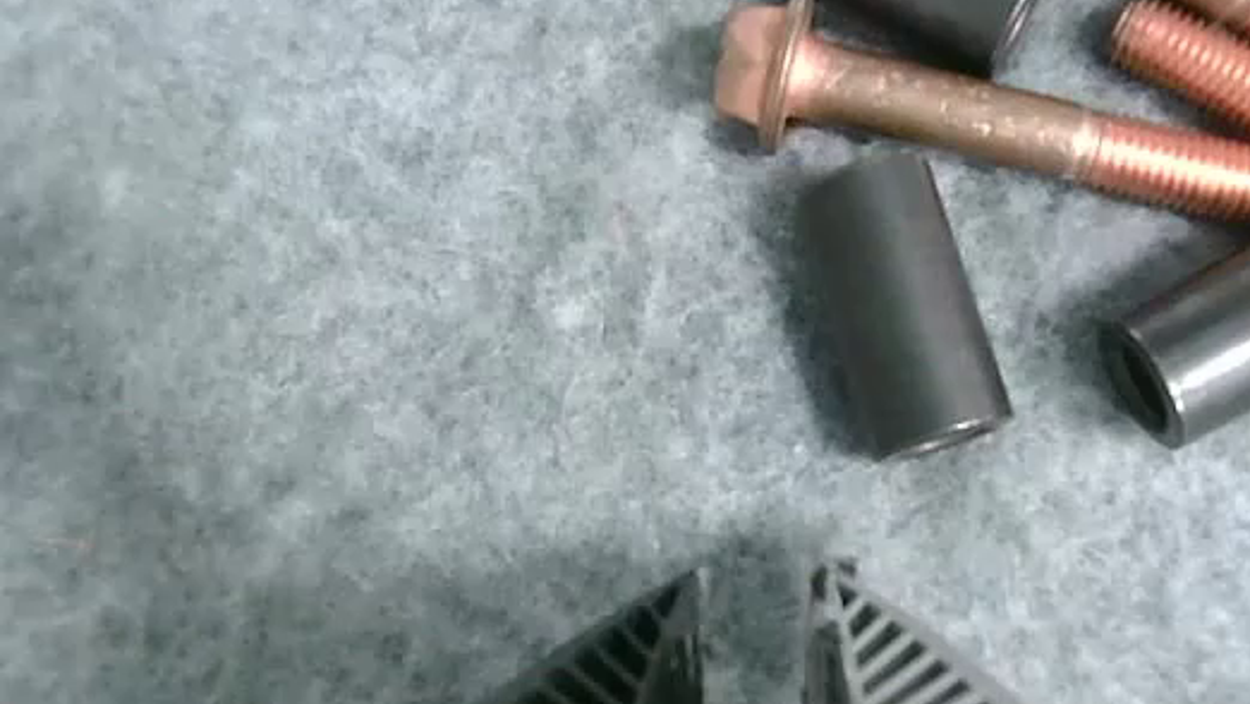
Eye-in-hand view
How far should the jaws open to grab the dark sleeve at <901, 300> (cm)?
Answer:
Best guess: 1.8 cm.
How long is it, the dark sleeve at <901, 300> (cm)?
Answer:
It's about 3.5 cm long.
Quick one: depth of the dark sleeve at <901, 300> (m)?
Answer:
Roughly 0.125 m.
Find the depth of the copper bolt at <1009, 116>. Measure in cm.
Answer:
Maybe 12.9 cm.
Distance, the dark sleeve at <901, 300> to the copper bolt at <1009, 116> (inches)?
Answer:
Roughly 1.0 in.
